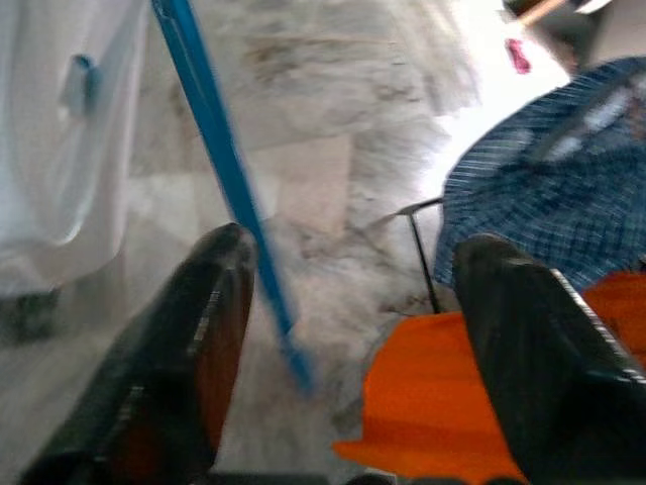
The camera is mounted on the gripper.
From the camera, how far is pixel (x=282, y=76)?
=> 105.1 centimeters
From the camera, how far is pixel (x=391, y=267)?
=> 112.8 centimeters
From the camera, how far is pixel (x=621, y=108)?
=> 60.3 centimeters
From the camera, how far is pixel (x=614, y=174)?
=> 52.7 centimeters
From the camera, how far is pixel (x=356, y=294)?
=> 102.9 centimeters
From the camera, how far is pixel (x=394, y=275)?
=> 112.6 centimeters
